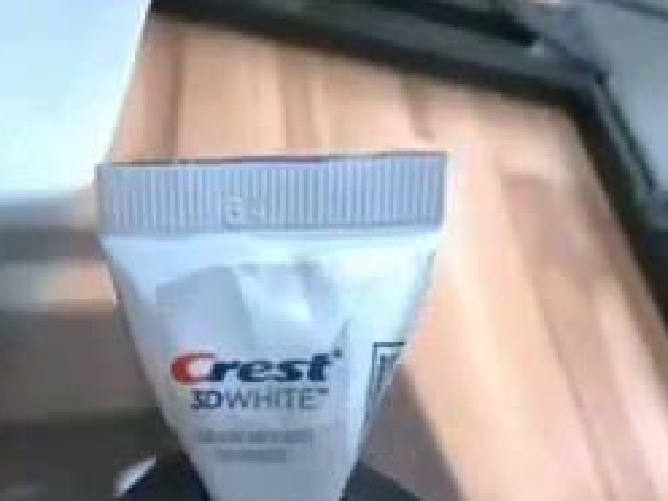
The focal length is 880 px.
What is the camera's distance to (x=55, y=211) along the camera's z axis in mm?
217

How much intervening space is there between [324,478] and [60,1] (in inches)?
10.28

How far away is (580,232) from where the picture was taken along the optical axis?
0.46 meters

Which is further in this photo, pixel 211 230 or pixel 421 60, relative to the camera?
pixel 421 60

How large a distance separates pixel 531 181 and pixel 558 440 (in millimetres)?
158

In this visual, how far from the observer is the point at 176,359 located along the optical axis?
0.310 feet

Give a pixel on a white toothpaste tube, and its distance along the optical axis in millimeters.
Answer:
[270, 359], 94 millimeters

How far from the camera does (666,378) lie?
40.8 cm

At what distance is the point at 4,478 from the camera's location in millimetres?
245

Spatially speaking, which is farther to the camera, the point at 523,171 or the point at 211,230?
the point at 523,171

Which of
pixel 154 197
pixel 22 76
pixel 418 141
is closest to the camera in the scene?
pixel 154 197

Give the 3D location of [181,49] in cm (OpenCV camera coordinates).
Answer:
(-7.5, -9.7, 43.1)

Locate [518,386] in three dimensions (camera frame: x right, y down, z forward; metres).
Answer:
(0.073, 0.056, 0.367)

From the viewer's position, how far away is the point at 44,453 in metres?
0.26

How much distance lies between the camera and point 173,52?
0.43m

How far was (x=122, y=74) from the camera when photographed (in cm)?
31.0

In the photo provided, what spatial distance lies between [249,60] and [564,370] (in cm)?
21.1

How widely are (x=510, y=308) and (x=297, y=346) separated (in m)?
0.31
